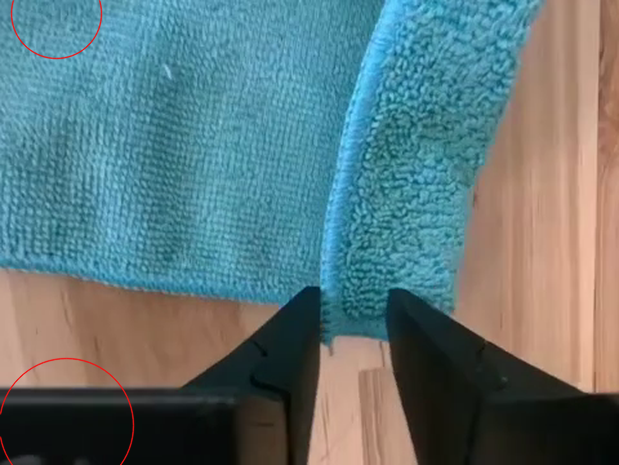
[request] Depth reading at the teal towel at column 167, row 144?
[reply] ~10.6 cm.
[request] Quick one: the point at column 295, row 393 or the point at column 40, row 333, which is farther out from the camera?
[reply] The point at column 40, row 333.
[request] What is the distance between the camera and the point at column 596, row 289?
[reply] ~14.5 cm.
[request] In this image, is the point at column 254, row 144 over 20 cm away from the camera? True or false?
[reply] False.
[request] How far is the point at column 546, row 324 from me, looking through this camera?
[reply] ~14.2 cm.
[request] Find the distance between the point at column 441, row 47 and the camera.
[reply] ~10.3 cm.
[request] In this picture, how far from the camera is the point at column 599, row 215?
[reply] ~14.1 cm.
